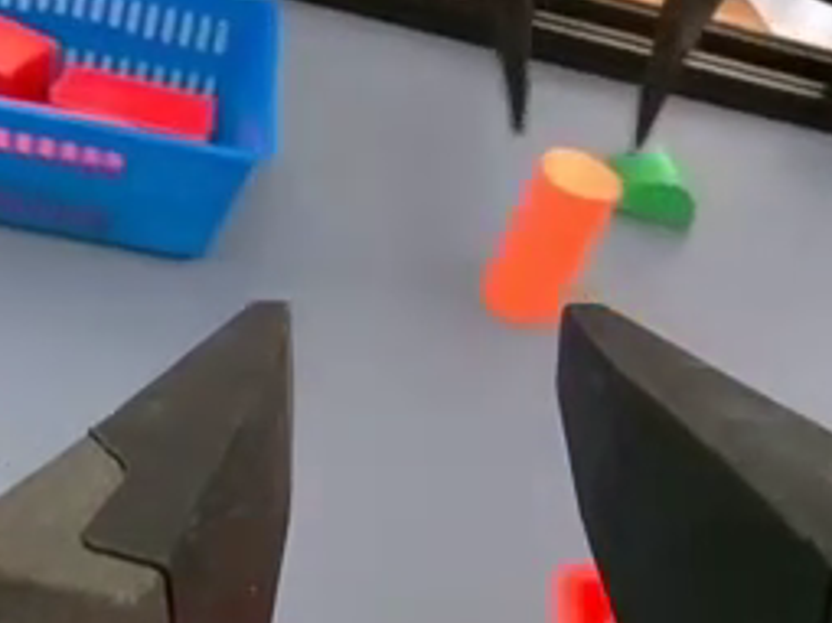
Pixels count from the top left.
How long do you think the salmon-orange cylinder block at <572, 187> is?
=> About 6.8 centimeters.
